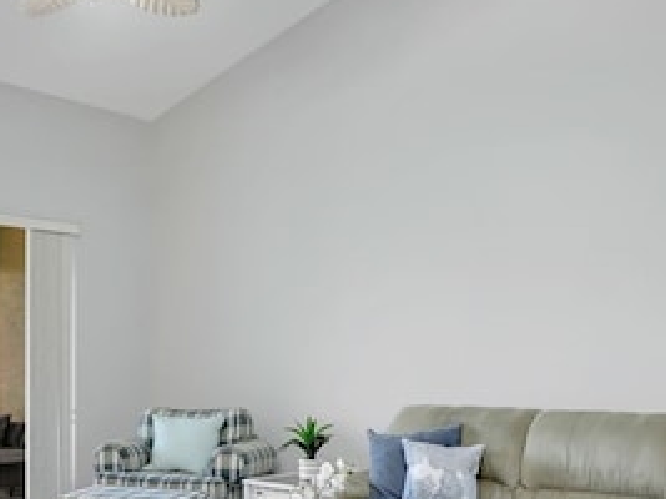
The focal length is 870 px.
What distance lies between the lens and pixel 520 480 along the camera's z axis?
4621 mm

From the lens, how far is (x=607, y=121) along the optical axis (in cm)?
514

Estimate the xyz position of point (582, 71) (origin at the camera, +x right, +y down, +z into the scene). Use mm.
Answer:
(1401, -983, 5253)

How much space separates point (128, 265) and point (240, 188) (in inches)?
50.8

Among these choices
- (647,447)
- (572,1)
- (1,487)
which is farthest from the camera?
(1,487)

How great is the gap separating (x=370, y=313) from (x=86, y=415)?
2618 mm

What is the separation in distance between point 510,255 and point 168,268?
315 centimetres

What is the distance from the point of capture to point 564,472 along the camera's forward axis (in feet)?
14.7

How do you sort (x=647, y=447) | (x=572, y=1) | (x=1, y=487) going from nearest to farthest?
(x=647, y=447) → (x=572, y=1) → (x=1, y=487)

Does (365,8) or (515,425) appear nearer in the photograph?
(515,425)

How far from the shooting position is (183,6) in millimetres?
4237

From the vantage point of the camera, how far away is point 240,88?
693 cm

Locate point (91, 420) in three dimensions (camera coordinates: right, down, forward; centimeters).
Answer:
(-199, 140, 692)

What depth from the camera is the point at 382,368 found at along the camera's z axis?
5817 millimetres

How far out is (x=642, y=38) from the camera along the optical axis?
5085mm

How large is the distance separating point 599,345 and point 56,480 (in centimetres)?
427

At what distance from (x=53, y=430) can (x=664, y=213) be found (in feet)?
15.3

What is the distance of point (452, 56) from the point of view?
577 cm

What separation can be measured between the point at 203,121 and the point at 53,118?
3.89ft

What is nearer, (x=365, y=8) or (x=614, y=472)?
(x=614, y=472)

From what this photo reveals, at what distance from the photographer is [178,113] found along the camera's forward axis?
7.43m

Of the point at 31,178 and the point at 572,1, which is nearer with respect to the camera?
the point at 572,1

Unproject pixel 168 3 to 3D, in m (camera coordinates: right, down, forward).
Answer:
(-0.78, -1.13, 4.22)
